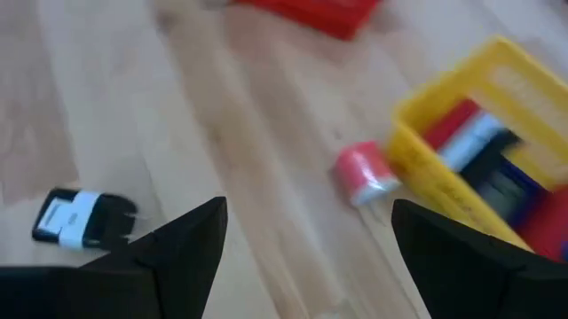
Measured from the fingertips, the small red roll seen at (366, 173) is 86 mm away.
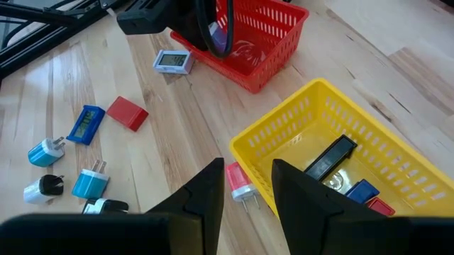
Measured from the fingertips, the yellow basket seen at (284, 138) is 156 mm away.
